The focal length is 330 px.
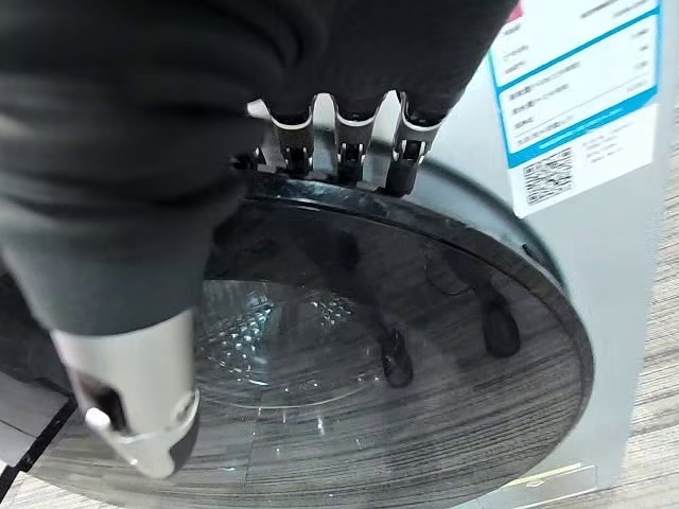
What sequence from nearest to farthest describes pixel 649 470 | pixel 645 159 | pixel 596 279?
pixel 645 159 < pixel 596 279 < pixel 649 470

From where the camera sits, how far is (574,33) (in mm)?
146

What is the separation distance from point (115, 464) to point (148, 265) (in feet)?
1.20

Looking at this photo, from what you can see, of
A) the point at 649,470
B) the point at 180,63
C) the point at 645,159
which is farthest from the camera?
the point at 649,470

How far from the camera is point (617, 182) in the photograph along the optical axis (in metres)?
0.19

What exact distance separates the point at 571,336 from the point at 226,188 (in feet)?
0.65

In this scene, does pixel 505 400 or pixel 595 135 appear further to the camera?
pixel 505 400

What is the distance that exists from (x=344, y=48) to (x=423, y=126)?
0.05 meters

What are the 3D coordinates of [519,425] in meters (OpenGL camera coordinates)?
(0.137, -0.109, -0.237)

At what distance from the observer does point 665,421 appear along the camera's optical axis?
0.45 m

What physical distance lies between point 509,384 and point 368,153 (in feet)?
0.53

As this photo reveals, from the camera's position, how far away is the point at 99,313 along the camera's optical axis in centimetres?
5.9

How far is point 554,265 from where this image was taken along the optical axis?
0.715 feet

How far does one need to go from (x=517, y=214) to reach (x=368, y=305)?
105 mm

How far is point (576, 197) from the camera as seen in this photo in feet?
0.63

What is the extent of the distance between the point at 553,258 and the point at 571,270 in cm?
1.9

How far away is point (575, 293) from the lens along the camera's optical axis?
233 millimetres

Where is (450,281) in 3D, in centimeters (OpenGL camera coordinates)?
(5.9, -0.5, -15.7)

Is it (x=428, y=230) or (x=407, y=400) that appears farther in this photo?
(x=407, y=400)

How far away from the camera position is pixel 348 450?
0.897 feet

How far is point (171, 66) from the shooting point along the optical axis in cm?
4.9

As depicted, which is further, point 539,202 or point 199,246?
point 539,202

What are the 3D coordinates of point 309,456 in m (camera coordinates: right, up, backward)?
(-0.012, -0.154, -0.279)
